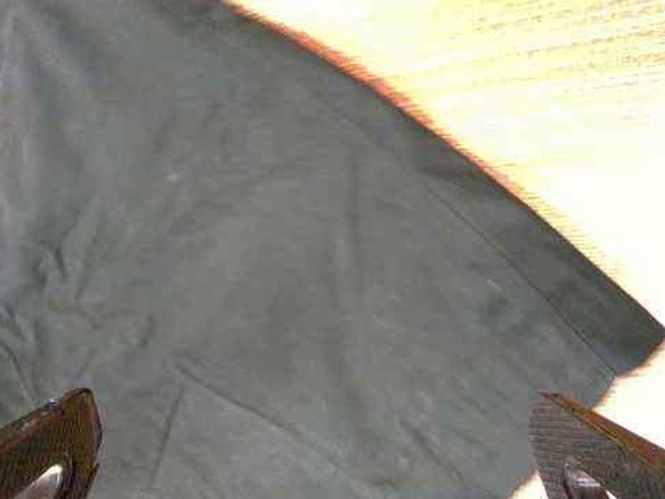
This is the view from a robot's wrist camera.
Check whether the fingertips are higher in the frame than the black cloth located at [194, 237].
No.
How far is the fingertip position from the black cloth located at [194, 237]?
The gap is 20 centimeters.
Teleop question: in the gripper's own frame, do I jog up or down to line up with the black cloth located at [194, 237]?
Move down.
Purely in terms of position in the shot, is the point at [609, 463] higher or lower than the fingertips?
In the shot, the point at [609, 463] appears lower than the fingertips.
